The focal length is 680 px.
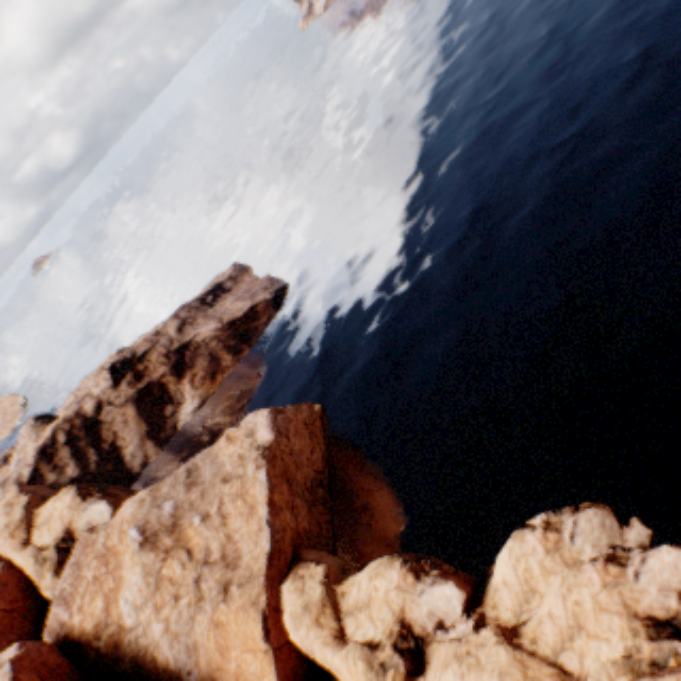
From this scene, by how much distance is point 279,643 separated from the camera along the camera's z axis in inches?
1549

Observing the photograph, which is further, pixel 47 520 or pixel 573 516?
pixel 47 520

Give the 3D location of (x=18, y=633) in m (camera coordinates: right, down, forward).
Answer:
(-28.76, 26.91, 66.16)

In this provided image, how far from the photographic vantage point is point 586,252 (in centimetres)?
4689

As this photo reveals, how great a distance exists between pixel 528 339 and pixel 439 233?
22.2 m

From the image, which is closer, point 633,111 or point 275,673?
point 275,673

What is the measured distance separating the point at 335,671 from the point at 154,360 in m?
54.2

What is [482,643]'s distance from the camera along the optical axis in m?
29.7

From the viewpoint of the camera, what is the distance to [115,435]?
8321cm

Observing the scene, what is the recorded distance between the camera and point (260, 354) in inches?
3114

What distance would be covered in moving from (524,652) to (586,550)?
6199 mm

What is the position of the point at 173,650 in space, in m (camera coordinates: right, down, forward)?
(-10.73, 20.63, 46.38)

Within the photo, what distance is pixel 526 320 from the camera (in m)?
47.2

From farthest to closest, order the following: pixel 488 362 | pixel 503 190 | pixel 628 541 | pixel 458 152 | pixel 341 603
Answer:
pixel 458 152
pixel 503 190
pixel 488 362
pixel 341 603
pixel 628 541

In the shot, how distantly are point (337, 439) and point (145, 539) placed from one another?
1591 centimetres

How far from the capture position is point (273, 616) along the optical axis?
40043mm

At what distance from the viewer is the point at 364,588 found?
37005mm

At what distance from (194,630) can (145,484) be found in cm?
3662

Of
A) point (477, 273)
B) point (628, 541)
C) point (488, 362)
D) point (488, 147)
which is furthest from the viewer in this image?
point (488, 147)

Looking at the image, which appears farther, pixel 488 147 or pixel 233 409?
pixel 233 409

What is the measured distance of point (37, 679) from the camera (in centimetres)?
4921

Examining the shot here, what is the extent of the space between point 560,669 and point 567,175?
4057cm

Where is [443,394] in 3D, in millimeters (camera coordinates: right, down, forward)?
(7789, 4034, 49179)
